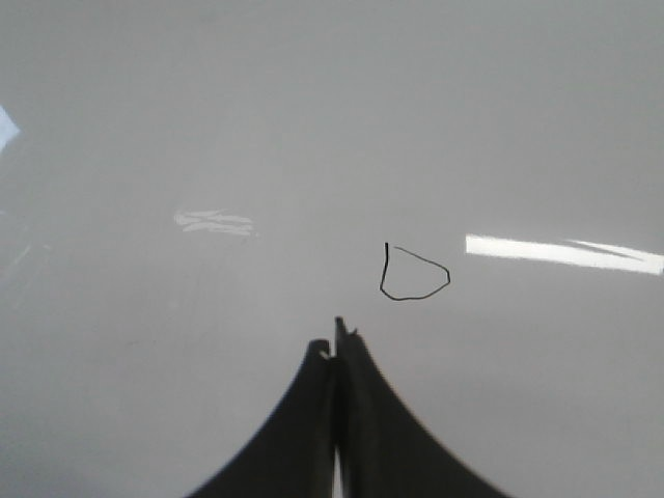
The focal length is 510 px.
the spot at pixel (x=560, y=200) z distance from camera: 363mm.
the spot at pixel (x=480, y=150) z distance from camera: 384mm.
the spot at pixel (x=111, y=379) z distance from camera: 463mm.
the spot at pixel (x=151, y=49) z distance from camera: 488mm.
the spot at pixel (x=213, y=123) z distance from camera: 456mm.
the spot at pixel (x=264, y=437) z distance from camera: 75mm.
